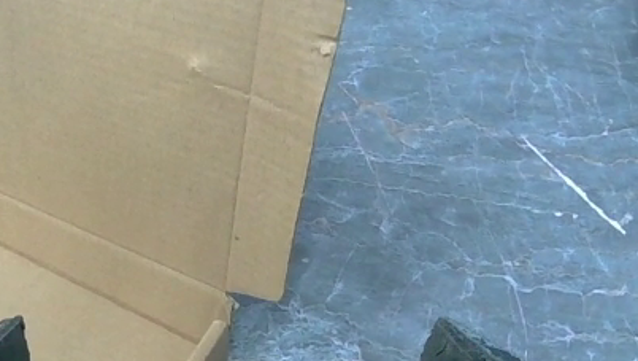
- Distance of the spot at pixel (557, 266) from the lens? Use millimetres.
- That's 301 mm.
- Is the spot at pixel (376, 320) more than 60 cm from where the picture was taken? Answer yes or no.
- No
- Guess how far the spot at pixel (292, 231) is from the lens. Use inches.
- That's 8.9 in.
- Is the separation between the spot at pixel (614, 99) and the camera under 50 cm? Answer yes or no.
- Yes
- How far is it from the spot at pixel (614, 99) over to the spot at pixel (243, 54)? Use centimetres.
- Roughly 23.3 cm in a straight line.
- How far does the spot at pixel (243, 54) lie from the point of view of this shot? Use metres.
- Around 0.214 m.
